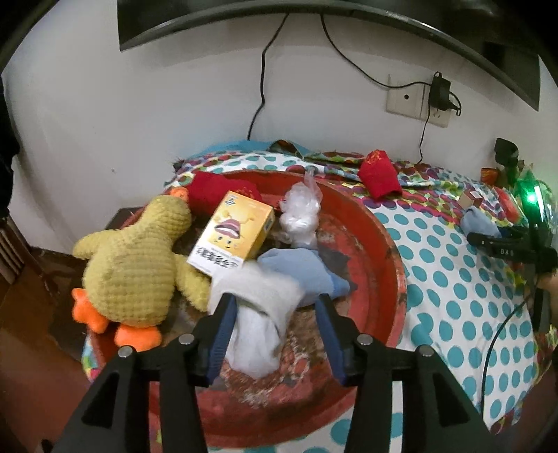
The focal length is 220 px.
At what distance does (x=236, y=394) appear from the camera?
136 millimetres

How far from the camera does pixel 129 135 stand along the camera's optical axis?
417 mm

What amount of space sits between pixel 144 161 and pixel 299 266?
533 millimetres

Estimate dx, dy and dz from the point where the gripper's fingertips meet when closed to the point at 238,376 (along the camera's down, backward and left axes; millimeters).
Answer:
(76, -16, 30)

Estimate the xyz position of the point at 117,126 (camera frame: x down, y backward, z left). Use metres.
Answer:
(-0.305, -0.394, 0.424)

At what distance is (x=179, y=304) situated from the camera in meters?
0.195

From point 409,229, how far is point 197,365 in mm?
299

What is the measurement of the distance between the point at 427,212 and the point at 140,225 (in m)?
0.400

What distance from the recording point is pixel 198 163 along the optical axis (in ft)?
1.221

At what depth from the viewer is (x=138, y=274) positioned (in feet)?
0.485

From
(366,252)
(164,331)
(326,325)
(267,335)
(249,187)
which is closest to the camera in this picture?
(326,325)

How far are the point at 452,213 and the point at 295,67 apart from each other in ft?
1.308

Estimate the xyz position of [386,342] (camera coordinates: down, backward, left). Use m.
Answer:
(0.073, -0.126, -0.080)

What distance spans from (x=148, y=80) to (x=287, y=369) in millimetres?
578

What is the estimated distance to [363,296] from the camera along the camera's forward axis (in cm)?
19.5

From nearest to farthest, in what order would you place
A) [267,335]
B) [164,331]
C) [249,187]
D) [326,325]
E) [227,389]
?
[326,325] → [267,335] → [227,389] → [164,331] → [249,187]

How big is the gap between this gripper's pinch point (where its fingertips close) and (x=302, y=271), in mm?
53

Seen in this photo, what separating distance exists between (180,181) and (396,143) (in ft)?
1.484

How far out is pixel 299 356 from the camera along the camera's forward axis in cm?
15.8

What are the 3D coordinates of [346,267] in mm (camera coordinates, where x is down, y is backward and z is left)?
(30, -221, -76)

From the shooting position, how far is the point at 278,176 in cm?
29.9

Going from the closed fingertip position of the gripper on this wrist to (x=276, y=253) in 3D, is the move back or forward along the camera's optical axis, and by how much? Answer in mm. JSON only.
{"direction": "forward", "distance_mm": 57}

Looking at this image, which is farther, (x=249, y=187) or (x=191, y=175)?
(x=191, y=175)

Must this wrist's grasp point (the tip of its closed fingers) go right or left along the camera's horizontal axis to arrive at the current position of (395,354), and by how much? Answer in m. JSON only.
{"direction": "right", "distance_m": 0.047}

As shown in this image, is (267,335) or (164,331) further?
(164,331)

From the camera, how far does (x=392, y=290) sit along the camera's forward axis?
164mm

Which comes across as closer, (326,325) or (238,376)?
(326,325)
